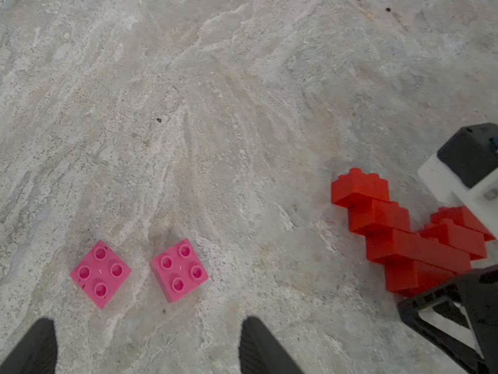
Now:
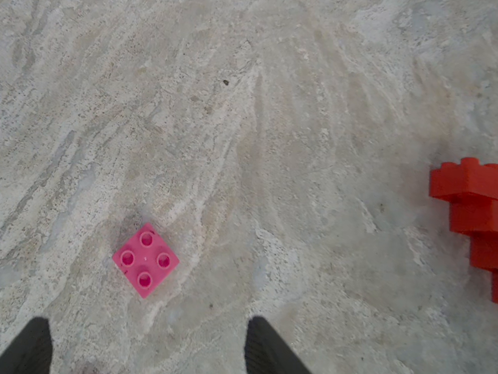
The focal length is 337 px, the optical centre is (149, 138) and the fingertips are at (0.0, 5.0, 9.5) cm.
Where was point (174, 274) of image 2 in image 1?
[128, 286]
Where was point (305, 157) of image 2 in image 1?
[229, 174]
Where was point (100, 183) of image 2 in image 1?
[56, 214]
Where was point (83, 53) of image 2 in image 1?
[35, 106]
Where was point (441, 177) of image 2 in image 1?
[336, 186]
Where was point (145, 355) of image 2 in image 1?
[108, 368]
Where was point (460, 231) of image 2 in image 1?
[356, 229]
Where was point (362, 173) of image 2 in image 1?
[276, 182]
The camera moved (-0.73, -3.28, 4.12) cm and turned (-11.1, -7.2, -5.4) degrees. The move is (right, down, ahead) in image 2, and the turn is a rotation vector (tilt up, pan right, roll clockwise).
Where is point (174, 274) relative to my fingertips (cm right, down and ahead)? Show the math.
In image 1: (128, 286)
Lens distortion: small
Corrected for the turn = (128, 286) rotated by (11.1, 7.2, 5.4) degrees = (160, 213)
Parallax in y = 213 - 274 = -61 px
Pixels from centre = 213 - 138 = 75 px
Depth = (focal length × move down - pixels from centre × move ahead) / parallax = (337 × (-3.28) - 75 × 4.12) / (-61) = (-1105.36 - 309) / (-61) = -1414.36 / (-61) = 23.2 cm
Right of the camera ≈ 1.7 cm
Down from the camera ≈ 8.8 cm
Offset = (right, down, depth) - fingertips = (1.7, 8.8, 23.2) - (0.0, 5.0, 9.5) = (1.7, 3.8, 13.7) cm
Would closing now pinch that exact spot? no
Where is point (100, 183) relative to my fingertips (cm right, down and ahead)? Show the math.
In image 1: (56, 214)
Lens distortion: small, but non-square pixels can throw off triangulation
Estimated depth ≈ 24.4 cm
Right of the camera ≈ -3.5 cm
Down from the camera ≈ 3.1 cm
Offset = (right, down, depth) - fingertips = (-3.5, 3.1, 24.4) - (0.0, 5.0, 9.5) = (-3.5, -1.9, 14.9) cm
Would closing now pinch that exact spot? no
